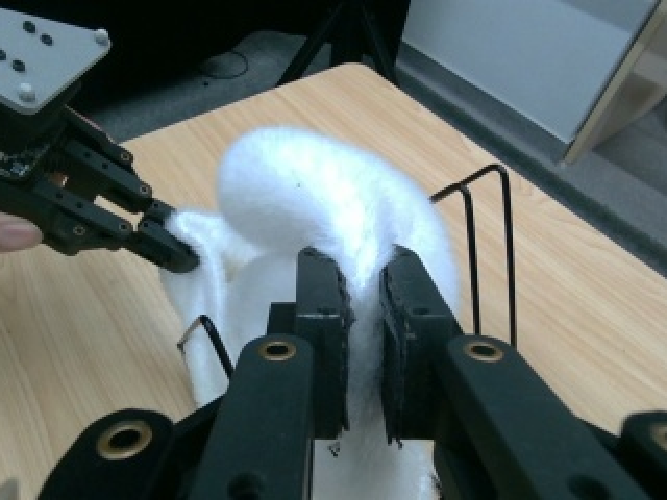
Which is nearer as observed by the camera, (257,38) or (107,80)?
(107,80)

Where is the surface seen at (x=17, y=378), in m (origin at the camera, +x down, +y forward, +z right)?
(0.091, 0.312, -0.225)

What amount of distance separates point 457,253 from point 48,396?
342 millimetres

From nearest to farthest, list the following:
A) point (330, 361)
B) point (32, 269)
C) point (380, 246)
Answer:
point (330, 361) → point (380, 246) → point (32, 269)

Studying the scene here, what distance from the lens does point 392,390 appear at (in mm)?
84

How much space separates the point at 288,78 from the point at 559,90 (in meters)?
0.81

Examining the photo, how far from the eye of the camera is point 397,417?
0.08 metres

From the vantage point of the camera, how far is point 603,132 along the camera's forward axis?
4.717 feet

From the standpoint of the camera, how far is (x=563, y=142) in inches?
55.19

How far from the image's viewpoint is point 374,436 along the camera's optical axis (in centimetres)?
9.5

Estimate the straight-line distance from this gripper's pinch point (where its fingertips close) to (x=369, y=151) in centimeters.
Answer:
39.9

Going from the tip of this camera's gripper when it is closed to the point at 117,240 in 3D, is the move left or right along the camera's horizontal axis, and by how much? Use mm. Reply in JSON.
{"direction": "left", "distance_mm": 117}

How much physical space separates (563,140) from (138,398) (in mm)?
1444

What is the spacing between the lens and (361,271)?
0.330 feet

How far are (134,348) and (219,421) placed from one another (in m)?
0.31

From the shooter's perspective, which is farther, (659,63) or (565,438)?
(659,63)

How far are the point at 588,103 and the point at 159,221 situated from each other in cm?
138.2

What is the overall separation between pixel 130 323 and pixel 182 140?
0.22 meters

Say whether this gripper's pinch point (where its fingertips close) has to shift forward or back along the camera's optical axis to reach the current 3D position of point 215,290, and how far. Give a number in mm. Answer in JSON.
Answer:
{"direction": "forward", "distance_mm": 133}

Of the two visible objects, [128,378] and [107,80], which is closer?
[128,378]

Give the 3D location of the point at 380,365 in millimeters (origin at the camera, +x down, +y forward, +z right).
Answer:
(24, 93, 9)

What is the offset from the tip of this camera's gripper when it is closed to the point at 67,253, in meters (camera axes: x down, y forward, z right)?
(-0.005, 0.112, -0.140)

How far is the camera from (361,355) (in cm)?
9.3

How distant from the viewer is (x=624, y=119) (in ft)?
4.90

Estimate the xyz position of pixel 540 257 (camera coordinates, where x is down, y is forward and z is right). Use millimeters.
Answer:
(7, 420, 189)

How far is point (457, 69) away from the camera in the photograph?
5.169ft

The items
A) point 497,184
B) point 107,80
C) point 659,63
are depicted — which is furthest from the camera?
point 107,80
